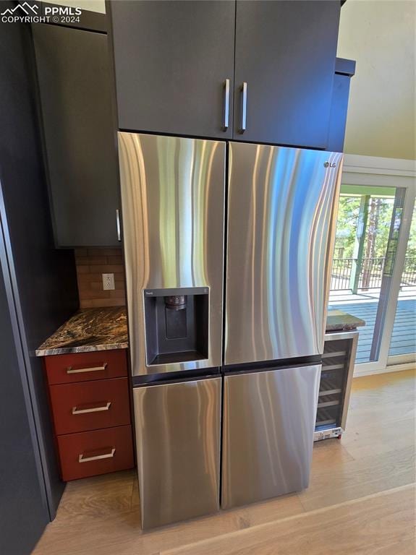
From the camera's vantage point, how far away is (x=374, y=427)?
6.32 feet

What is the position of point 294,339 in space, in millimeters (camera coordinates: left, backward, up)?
(-422, -1150, -303)

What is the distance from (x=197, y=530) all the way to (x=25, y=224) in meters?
1.74

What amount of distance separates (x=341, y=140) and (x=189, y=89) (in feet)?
2.56

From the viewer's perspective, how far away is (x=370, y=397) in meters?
2.30

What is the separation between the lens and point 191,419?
109cm

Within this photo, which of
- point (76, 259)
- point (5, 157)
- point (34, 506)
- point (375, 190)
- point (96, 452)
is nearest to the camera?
point (5, 157)

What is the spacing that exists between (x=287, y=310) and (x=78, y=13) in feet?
5.70

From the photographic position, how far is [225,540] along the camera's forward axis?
117cm

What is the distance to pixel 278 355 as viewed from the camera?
1.15 metres

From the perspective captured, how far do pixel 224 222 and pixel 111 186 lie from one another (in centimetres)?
78

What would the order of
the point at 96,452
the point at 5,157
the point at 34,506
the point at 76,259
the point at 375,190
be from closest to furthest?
the point at 5,157 < the point at 34,506 < the point at 96,452 < the point at 76,259 < the point at 375,190

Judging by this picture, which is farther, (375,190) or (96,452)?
(375,190)

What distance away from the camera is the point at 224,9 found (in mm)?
843

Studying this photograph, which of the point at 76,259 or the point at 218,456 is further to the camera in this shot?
the point at 76,259

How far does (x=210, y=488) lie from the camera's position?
3.94 ft

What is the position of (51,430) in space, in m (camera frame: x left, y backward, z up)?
(0.83, -1.24, -0.81)

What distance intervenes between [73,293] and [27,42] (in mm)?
1332

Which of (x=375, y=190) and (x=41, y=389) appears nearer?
(x=41, y=389)

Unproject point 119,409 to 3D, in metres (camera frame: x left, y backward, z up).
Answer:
(0.51, -1.35, -0.76)

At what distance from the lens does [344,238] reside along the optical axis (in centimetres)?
233

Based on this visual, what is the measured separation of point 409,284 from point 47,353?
3.40m

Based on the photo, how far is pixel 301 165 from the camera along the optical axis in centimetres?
99
